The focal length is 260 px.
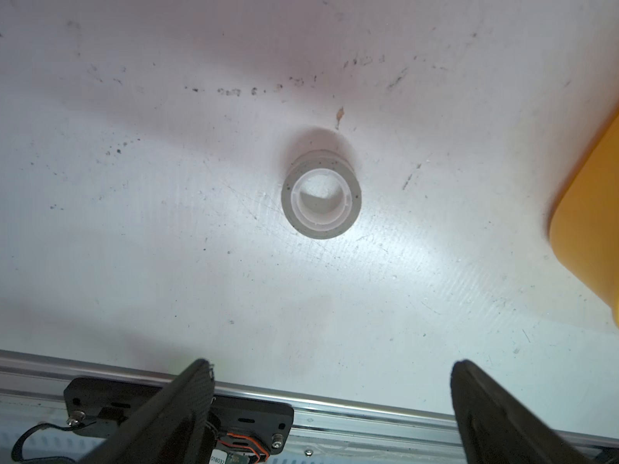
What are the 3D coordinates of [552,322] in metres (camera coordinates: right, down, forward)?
(0.212, 0.074, 0.211)

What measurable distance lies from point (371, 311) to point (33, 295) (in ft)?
0.821

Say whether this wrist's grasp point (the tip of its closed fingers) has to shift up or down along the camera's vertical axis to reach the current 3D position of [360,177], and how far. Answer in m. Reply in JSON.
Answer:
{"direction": "up", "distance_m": 0.081}

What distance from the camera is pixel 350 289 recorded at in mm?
198

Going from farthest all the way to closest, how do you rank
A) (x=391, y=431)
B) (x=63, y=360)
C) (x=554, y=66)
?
(x=391, y=431) > (x=63, y=360) > (x=554, y=66)

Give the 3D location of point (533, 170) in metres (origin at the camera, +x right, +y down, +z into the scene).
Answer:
(0.141, -0.036, 0.152)

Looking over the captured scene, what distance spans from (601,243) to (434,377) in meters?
0.177

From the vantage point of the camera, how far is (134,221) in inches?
6.94

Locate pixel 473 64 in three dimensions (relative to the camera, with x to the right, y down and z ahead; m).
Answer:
(0.086, -0.082, 0.128)

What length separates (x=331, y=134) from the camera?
0.485ft

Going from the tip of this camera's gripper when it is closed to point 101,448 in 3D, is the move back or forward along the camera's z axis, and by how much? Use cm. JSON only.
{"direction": "back", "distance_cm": 3.3}

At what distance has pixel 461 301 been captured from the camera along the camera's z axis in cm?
20.1

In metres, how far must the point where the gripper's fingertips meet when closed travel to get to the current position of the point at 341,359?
0.152

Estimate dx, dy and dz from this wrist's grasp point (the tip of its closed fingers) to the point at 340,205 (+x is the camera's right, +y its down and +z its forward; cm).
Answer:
(1.3, -6.5, 6.9)

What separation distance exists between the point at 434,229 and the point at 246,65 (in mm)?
147

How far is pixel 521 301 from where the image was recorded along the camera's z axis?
0.201 m

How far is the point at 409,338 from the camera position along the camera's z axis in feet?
0.725

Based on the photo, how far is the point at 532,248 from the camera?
0.177 m

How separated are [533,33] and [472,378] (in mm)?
157

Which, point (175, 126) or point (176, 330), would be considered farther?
point (176, 330)

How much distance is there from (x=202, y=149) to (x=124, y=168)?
0.159 ft

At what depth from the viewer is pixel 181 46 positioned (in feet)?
0.434

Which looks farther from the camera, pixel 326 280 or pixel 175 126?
pixel 326 280

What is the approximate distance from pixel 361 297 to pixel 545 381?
224mm

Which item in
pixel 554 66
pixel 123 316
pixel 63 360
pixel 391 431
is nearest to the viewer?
pixel 554 66

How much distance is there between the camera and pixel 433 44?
0.126m

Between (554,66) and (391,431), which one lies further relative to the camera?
(391,431)
